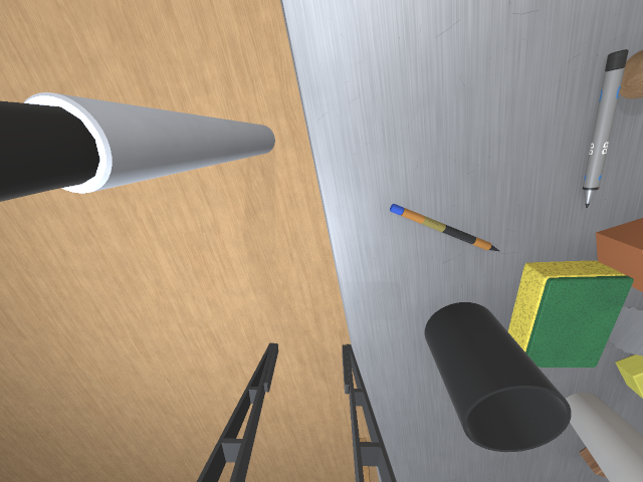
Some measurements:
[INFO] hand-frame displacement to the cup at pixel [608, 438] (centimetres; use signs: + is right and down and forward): +32.6, +20.9, +8.5
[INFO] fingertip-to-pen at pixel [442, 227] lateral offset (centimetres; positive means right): +12.4
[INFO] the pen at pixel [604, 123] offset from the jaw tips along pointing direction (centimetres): 13.4
